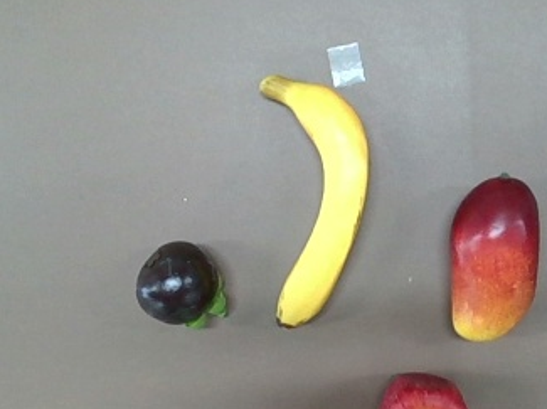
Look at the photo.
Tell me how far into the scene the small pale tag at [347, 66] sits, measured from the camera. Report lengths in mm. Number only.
503
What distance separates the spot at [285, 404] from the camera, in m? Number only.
0.525
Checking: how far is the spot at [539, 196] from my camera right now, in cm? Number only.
48.5
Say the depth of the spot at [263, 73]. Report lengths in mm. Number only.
513
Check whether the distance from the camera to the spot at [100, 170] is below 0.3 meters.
nope
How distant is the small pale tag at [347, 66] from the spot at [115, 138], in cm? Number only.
19.1
